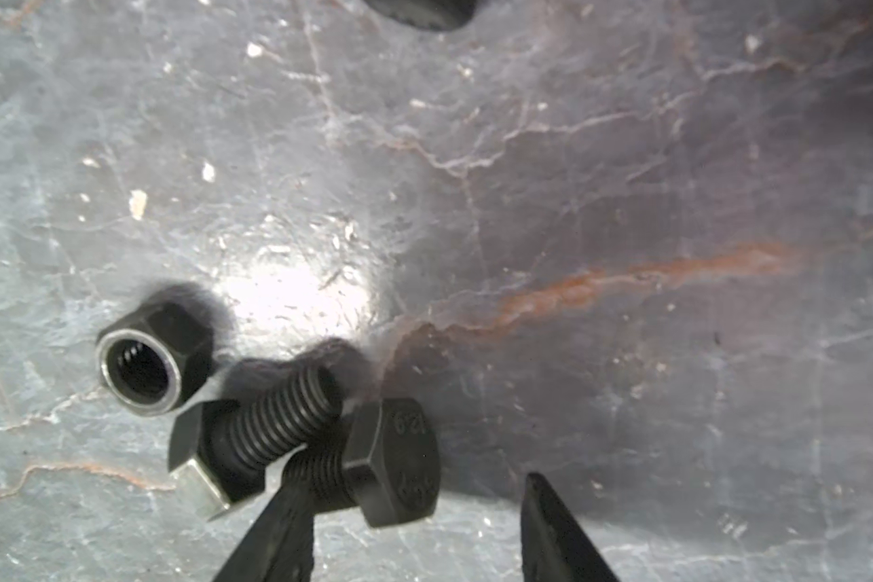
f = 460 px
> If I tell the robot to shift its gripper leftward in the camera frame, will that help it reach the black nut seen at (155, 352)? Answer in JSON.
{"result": "yes"}
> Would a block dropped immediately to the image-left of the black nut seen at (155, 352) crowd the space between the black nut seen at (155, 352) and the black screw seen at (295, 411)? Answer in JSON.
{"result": "no"}
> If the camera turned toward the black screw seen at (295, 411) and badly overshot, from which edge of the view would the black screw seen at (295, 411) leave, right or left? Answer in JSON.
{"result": "right"}
